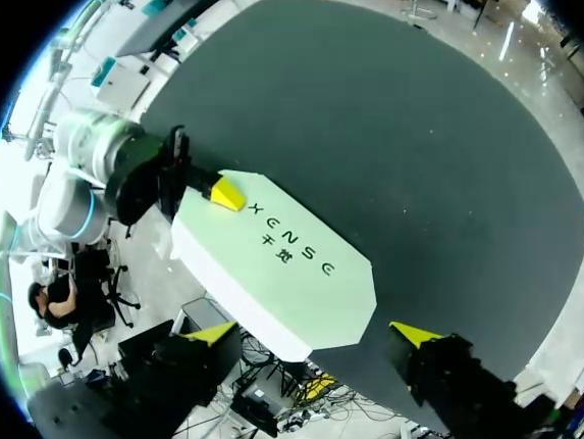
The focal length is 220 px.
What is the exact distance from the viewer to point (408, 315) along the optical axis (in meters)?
0.265

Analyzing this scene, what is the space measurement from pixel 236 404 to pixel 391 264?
0.987 metres

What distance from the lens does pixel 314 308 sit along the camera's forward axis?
18.8cm

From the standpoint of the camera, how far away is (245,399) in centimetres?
78.2

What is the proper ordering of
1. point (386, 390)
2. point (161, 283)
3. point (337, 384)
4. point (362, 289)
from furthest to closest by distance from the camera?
point (161, 283) > point (337, 384) > point (386, 390) > point (362, 289)

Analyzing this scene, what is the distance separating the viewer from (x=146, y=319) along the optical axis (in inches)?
59.62

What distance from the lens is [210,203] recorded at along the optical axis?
0.760 ft

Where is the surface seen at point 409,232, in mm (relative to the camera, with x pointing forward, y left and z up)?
(276, -169, -15)

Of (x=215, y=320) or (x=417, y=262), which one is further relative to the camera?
(x=215, y=320)

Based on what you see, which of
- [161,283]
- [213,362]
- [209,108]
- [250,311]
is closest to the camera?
[213,362]

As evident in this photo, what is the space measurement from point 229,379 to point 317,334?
1.147m

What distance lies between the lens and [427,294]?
259 mm

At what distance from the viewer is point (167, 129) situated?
0.438m

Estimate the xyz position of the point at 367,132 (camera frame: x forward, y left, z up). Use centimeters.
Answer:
(30.2, -11.4, 14.0)

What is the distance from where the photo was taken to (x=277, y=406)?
2.479 feet

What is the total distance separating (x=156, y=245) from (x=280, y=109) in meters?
1.572

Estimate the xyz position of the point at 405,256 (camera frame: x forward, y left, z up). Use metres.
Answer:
(0.275, -0.163, -0.051)

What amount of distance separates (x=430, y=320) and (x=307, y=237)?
0.235m

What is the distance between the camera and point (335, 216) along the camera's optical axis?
30.8 centimetres

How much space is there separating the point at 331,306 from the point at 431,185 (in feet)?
0.761

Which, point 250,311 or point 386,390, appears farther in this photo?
point 386,390

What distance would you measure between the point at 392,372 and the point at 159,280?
1.717m

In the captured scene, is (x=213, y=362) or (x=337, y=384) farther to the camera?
(x=337, y=384)
